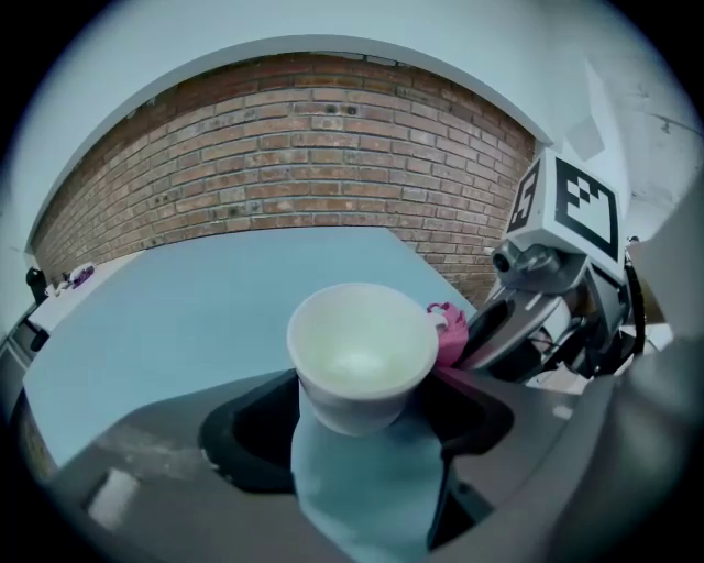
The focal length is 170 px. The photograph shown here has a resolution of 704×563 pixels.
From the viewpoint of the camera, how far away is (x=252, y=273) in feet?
1.038

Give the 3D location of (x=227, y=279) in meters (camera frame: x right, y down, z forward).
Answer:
(-0.265, -0.013, 0.291)

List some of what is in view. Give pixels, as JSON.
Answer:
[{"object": "cloth", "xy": [449, 329]}, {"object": "mug", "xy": [362, 357]}]

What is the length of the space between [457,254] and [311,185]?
776 mm

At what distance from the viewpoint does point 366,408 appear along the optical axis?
7.5 centimetres

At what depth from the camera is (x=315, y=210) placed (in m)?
0.592

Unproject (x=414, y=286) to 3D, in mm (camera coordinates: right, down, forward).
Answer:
(106, 1, 293)

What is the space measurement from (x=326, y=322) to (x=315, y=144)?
639mm

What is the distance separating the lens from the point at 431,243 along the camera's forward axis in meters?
0.747

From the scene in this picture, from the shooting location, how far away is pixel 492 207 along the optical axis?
0.679m

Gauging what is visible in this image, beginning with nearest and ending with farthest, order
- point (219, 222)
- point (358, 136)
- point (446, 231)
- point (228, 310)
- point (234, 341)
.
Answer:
1. point (234, 341)
2. point (228, 310)
3. point (358, 136)
4. point (219, 222)
5. point (446, 231)

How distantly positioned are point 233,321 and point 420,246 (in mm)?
765

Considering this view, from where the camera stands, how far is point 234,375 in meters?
0.135

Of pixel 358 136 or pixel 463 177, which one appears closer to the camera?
pixel 358 136

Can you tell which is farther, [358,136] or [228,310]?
[358,136]

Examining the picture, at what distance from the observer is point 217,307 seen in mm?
223

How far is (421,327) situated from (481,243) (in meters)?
0.987

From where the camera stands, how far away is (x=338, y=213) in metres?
0.614
